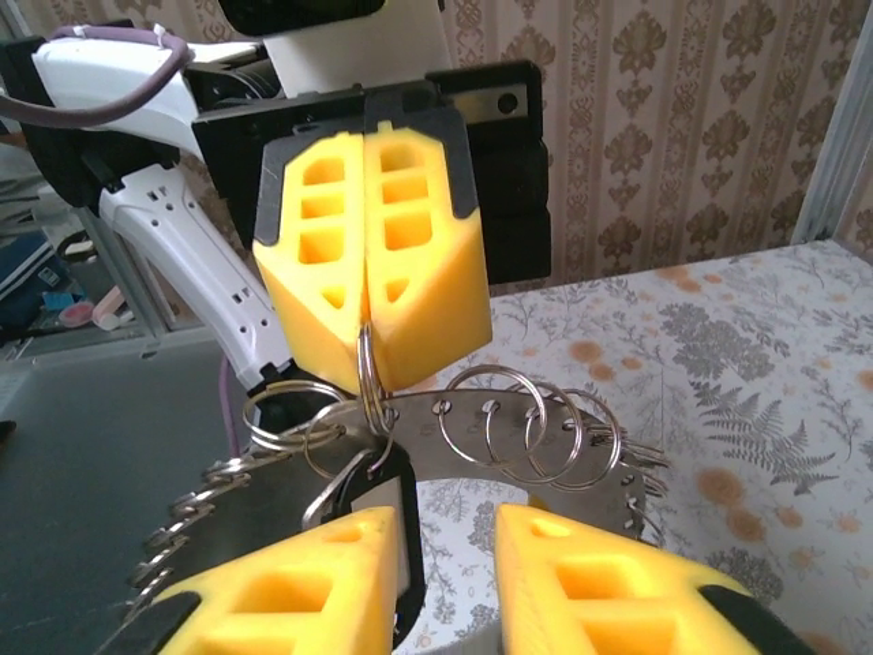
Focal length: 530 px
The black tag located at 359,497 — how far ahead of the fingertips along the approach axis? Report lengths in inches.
0.9
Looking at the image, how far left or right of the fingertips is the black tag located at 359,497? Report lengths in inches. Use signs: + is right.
-0.8
